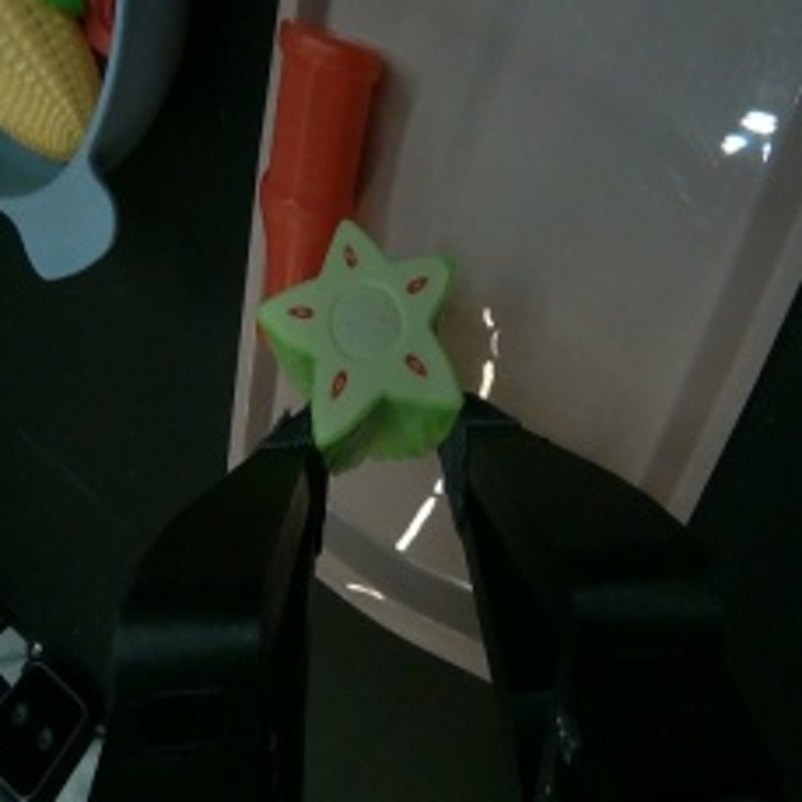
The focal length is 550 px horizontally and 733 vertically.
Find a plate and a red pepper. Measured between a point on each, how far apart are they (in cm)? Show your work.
Plate: pixel (625, 187), depth ≈ 14.9 cm
Red pepper: pixel (320, 145), depth ≈ 15.5 cm
Offset in the image plane ≈ 8.4 cm
Depth offset = 15.5 - 14.9 = 0.6 cm
Total distance = √(offset in the image plane² + depth offset²) = √(8.4² + 0.6²) = 8.4 cm
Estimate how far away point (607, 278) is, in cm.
15.6
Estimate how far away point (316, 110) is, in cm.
15.2
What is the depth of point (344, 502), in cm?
20.8
